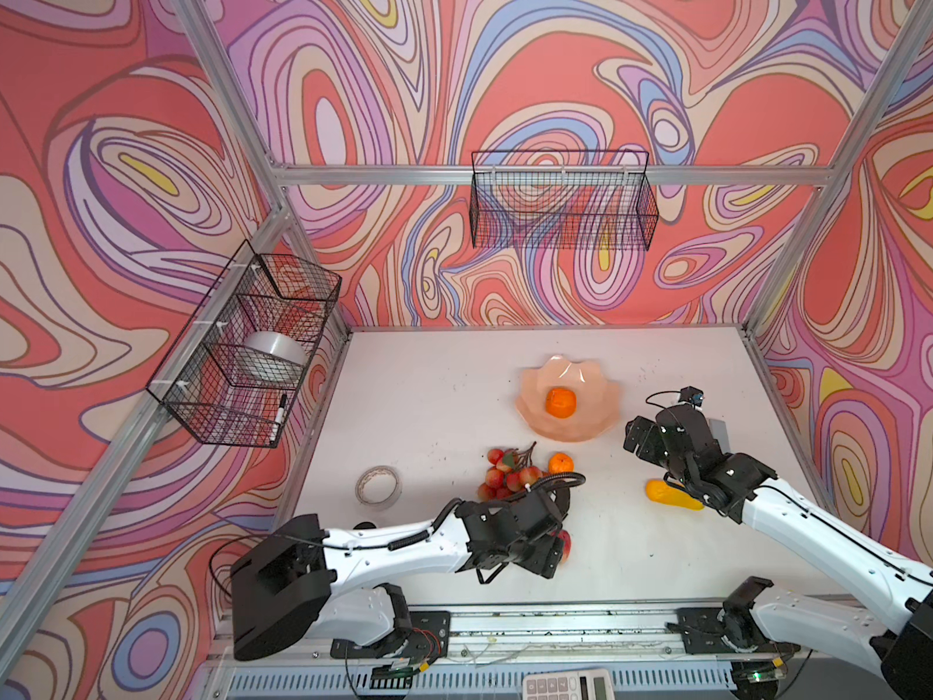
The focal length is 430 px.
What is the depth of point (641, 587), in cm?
79.9
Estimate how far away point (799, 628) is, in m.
0.565
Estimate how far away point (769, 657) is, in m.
0.731
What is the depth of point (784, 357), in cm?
113.8
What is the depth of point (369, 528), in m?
0.490
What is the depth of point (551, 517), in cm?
62.6
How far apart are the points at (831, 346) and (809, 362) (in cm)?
8.1
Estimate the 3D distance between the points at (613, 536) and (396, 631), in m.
0.434
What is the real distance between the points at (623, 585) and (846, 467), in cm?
54.3
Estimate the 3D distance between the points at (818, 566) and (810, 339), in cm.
69.8
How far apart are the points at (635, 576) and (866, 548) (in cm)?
44.4
